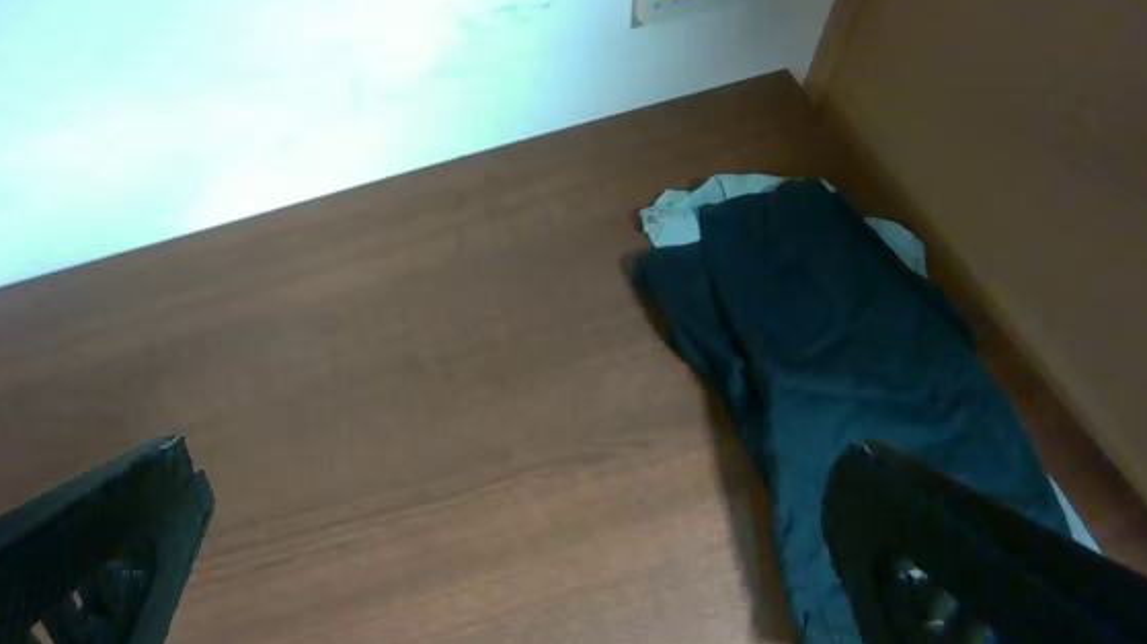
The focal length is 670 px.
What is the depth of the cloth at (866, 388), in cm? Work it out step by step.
Actual span ≈ 22.5 cm
Endpoints: (745, 444), (971, 341)
Apparent span = √((971 - 745)² + (444 - 341)²) = 248 px
Distance from the camera = focal length · actual span / apparent span = 670 · 22.5 / 248 = 60.8 cm
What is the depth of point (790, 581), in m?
0.507
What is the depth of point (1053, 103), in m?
0.557
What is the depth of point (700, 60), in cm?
83.8
